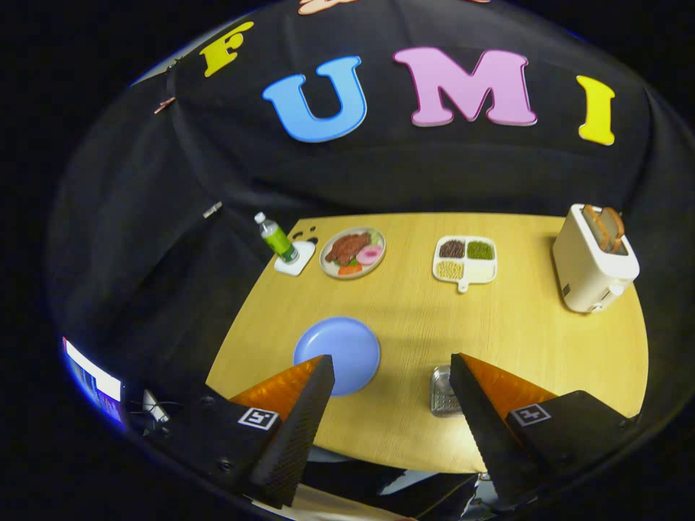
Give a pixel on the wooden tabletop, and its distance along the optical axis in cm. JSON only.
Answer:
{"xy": [416, 325], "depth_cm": 46.7}

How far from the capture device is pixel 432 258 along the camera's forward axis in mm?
590

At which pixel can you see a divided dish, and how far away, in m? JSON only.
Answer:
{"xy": [465, 260], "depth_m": 0.522}

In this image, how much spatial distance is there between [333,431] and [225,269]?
917 millimetres

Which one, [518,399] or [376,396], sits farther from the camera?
[376,396]

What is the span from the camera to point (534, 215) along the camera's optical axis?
583 mm

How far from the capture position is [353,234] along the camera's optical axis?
0.73m

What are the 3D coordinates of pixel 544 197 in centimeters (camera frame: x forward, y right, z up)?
(52.0, 59.2, 24.1)

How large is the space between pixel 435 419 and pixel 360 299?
1.176 feet

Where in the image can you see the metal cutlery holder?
[441, 391]

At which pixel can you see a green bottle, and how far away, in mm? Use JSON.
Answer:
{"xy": [276, 237], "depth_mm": 700}

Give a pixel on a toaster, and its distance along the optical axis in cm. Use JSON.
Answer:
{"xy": [594, 260], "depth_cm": 23.5}

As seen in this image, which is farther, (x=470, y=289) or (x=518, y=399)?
(x=470, y=289)

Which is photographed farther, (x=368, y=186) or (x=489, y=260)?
(x=368, y=186)

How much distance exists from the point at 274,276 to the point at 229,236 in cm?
46.4

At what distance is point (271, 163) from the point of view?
30.78 inches

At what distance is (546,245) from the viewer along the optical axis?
0.47 meters

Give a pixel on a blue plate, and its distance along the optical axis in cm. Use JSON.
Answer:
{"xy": [344, 346], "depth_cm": 48.4}

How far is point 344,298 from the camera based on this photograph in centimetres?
59.6

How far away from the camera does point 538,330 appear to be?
34.4 centimetres

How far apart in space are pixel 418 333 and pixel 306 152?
0.69m

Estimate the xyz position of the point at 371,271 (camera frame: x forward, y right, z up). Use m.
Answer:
(0.630, 0.062, -0.034)

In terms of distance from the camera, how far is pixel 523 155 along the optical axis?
1.498ft
